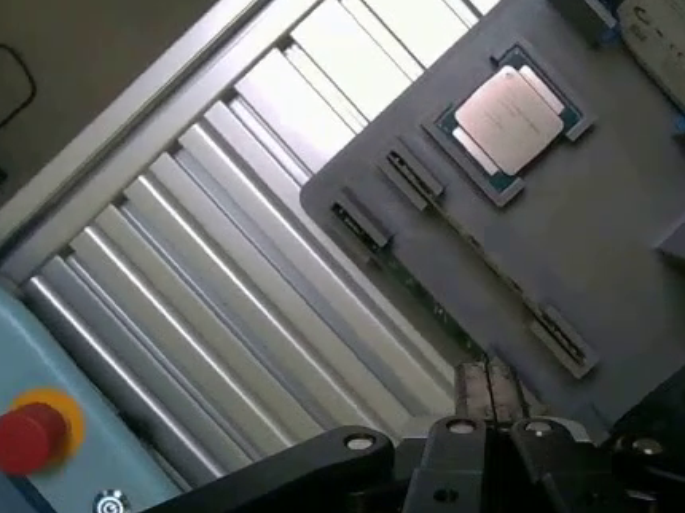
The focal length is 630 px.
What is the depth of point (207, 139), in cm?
32.6
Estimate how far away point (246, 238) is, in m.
0.328
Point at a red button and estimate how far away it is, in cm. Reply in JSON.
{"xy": [27, 435], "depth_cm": 27.2}
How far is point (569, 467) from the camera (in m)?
0.095
